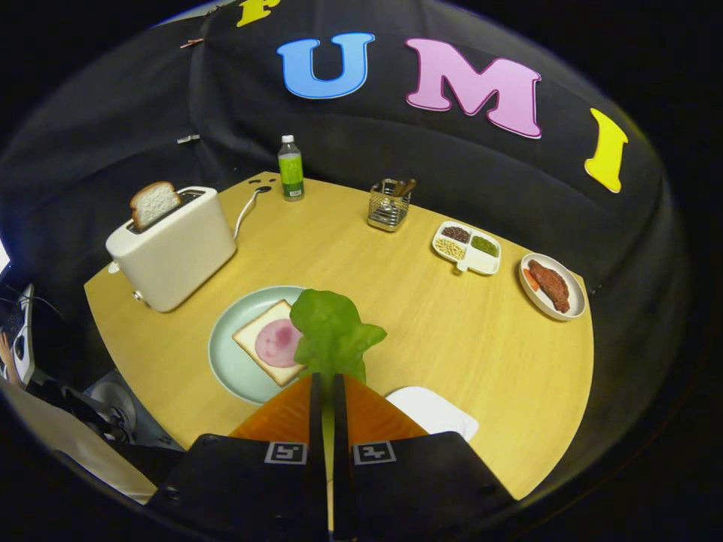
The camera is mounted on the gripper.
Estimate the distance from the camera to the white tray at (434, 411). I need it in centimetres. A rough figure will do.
25 cm
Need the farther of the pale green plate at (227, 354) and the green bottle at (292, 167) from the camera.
The green bottle
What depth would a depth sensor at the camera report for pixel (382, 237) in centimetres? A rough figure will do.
54 cm
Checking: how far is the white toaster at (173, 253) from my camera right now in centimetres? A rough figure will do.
31 cm
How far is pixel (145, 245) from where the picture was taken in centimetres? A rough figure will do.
26 cm
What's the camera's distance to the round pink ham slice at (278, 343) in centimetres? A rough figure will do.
30 cm
